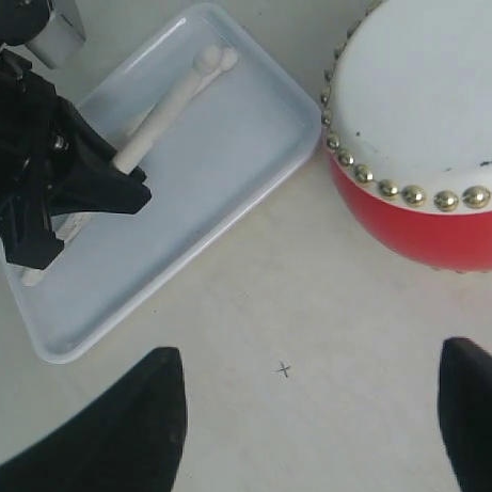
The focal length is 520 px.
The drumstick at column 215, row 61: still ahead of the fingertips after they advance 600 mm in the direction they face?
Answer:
Nope
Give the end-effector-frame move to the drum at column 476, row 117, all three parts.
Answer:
Right 67 mm; up 45 mm; forward 106 mm
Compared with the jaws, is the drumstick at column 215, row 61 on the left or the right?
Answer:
Left
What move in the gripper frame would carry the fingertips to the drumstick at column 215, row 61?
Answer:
Left 64 mm; up 57 mm; forward 321 mm
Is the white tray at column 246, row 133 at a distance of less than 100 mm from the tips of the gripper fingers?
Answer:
Nope
